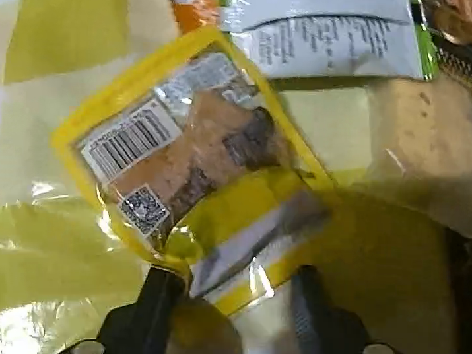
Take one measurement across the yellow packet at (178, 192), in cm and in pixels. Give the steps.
Physical size: about 7.1 cm
Edge pixels: (116, 234), (288, 120)
Size in the image = sqrt((288 - 116)^2 + (234 - 120)^2) = 206 px
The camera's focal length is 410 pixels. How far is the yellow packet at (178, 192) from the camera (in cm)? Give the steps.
Distance = focal length * physical size / size in the image = 410 * 7.1 / 206 = 14.1 cm
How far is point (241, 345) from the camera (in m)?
0.119
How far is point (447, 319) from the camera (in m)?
0.122
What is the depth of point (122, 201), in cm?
12.9
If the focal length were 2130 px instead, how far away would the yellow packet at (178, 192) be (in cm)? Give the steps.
Distance = focal length * physical size / size in the image = 2130 * 7.1 / 206 = 73.4 cm
